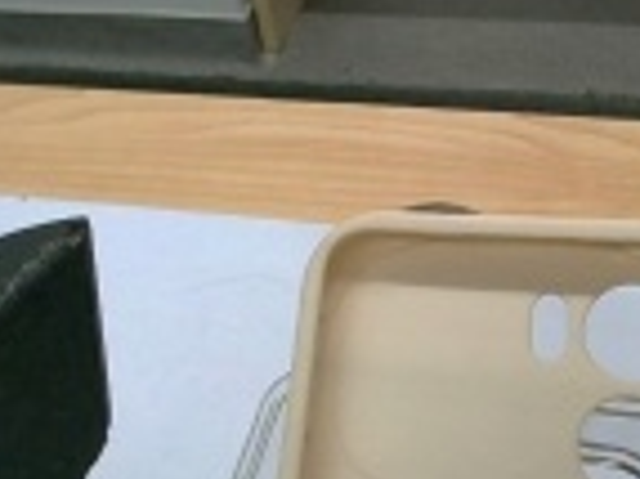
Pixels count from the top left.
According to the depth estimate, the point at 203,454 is 271mm from the camera.
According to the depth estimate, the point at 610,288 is 190mm from the camera.
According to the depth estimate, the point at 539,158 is 371mm from the camera.
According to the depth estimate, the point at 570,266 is 179mm from the camera.
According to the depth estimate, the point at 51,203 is 362mm from the camera.
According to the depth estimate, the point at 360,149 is 393mm from the camera.
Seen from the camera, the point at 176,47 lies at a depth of 1632mm.
